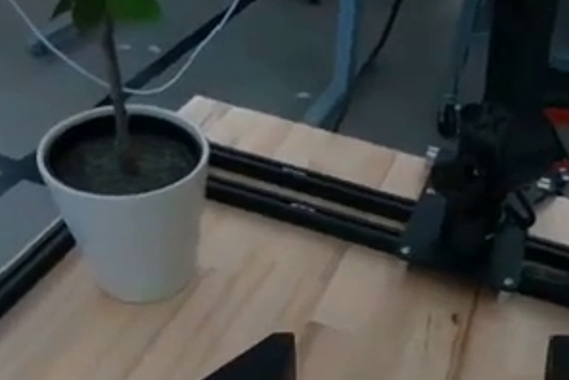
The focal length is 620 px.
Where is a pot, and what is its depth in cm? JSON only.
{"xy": [125, 198], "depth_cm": 46.4}
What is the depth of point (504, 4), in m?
0.48
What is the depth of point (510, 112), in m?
0.53
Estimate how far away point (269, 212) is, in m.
0.68
